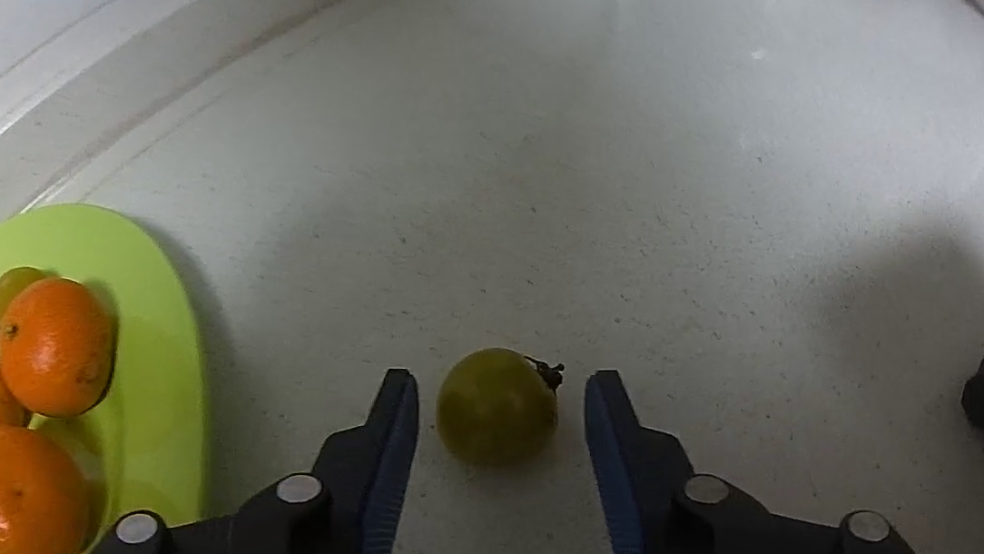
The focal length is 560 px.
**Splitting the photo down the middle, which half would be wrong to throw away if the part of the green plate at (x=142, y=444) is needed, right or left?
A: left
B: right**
A

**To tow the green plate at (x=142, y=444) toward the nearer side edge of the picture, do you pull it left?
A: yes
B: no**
A

